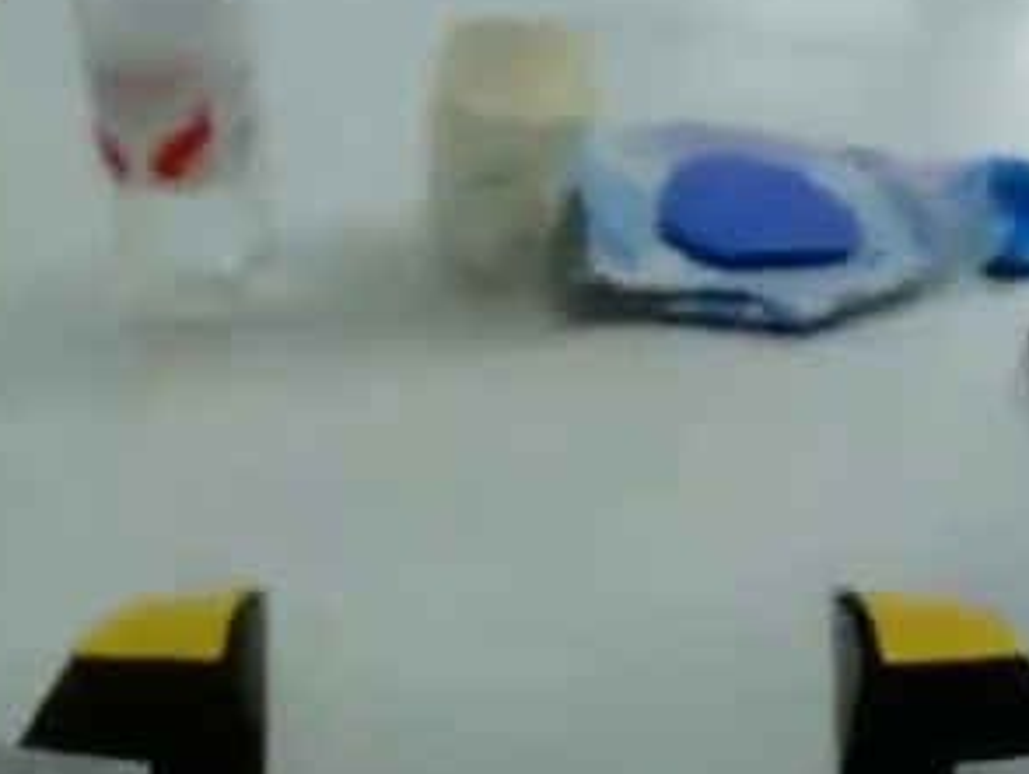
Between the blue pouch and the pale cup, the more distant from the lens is the blue pouch.
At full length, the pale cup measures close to 10.2 cm.
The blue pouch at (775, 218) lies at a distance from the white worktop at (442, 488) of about 20.2 cm.
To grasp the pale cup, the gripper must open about 5.0 cm.
